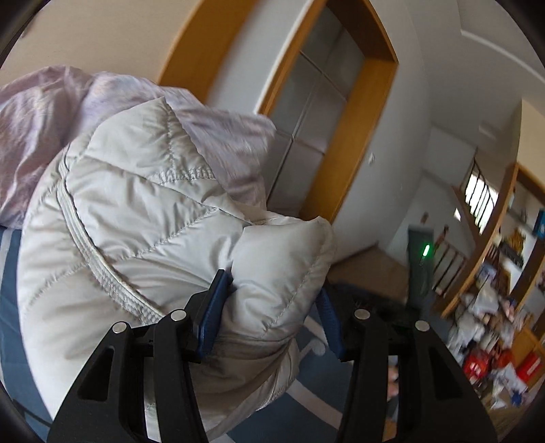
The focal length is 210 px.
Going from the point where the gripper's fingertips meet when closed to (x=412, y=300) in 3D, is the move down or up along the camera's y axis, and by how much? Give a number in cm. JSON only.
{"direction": "down", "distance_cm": 3.7}

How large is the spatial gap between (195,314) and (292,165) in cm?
140.3

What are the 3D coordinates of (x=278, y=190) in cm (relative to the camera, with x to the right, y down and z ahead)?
(4.8, -21.6, 144.5)

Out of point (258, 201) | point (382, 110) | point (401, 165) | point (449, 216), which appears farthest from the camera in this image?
point (449, 216)

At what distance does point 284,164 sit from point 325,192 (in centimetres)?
41.9

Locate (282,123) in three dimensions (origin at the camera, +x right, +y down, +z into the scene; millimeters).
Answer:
(67, -583, 1150)

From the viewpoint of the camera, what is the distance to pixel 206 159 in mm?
471

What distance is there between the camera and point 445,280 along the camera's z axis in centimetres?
273.5

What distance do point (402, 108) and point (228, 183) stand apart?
2031 mm

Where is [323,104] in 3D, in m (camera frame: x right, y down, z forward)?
(0.361, -0.812, 1.269)

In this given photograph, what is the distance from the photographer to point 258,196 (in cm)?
66.0

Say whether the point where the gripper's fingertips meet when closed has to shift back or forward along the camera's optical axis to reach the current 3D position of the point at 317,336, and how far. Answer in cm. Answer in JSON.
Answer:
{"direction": "forward", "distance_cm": 19.8}

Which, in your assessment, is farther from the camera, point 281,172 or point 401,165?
point 401,165

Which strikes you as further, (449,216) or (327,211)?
(449,216)

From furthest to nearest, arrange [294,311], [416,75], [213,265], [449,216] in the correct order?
[449,216]
[416,75]
[213,265]
[294,311]

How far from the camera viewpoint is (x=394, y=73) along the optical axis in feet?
3.702

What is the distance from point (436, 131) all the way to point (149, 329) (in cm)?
500.1

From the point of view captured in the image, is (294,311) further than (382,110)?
No

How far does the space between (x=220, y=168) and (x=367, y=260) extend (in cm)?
299.7

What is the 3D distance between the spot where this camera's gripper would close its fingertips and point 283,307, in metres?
0.044

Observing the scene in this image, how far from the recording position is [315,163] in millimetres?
1550

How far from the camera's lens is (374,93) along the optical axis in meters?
1.246

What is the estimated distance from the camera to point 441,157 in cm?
312.1

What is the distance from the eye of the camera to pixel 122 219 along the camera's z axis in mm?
134

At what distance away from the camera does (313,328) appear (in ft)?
1.129

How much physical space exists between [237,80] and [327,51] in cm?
93.9

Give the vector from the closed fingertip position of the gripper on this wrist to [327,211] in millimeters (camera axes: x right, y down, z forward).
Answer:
(429, -111, 1428)
